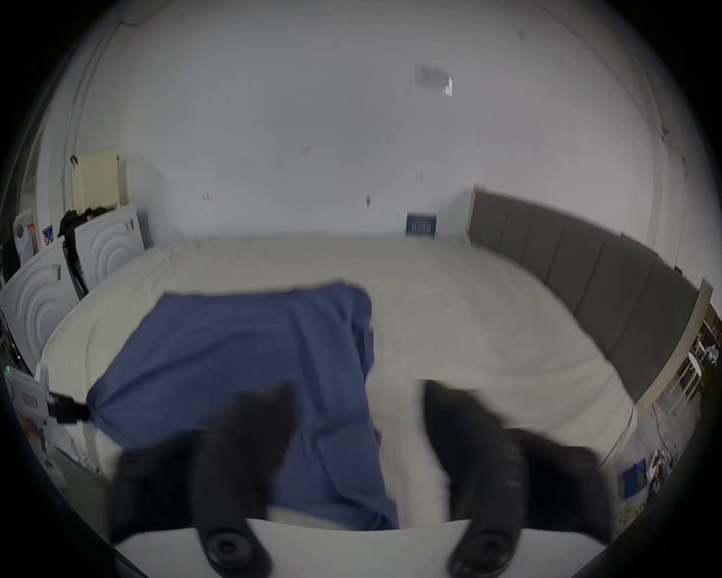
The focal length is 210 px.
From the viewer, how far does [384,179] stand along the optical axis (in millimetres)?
1038

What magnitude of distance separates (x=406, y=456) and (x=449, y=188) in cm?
124.3

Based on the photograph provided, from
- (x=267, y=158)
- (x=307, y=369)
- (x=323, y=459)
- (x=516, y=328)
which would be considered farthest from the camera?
(x=267, y=158)

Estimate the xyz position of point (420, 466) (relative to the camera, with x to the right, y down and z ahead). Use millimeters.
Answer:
(77, 229, 208)

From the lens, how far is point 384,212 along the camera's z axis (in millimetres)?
1128

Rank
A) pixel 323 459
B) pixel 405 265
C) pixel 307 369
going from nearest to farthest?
pixel 323 459
pixel 307 369
pixel 405 265

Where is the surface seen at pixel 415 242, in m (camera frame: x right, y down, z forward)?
(0.259, -0.224, 0.987)

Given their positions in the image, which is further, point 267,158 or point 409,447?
point 267,158

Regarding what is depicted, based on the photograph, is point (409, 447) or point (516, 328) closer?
point (409, 447)

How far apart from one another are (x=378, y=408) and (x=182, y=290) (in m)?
0.66

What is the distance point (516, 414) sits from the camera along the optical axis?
24.7cm

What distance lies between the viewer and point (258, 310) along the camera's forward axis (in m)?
0.44

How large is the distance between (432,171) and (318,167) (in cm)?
61.7

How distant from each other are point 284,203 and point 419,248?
0.76 m

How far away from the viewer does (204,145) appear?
83.4 centimetres

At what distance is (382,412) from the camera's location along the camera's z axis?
0.28m

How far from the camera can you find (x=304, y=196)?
106.0cm

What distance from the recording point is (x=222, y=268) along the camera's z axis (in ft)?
2.20

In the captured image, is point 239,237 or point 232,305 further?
point 239,237

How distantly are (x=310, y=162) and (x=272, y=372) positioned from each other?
1.04 m

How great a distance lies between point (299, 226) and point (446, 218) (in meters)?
0.85

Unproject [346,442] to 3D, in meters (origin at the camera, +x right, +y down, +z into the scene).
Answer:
(-0.018, 0.187, 0.219)

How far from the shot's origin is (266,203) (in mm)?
1057
